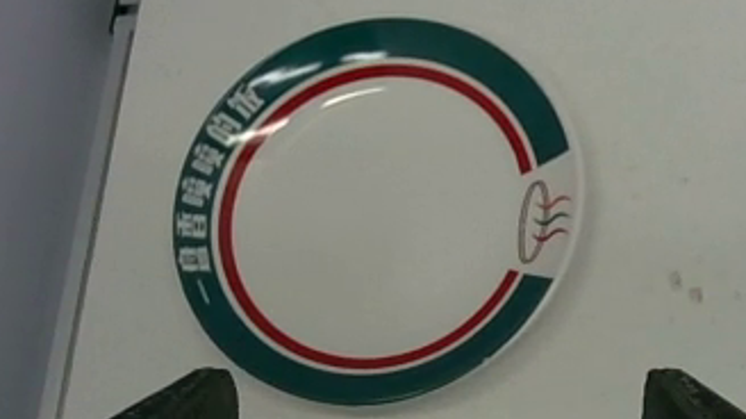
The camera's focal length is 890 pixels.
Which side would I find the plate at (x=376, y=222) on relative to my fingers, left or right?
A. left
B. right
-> A.
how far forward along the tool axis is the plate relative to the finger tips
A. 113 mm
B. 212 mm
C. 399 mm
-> B.
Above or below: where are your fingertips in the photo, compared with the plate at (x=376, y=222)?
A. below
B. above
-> A.
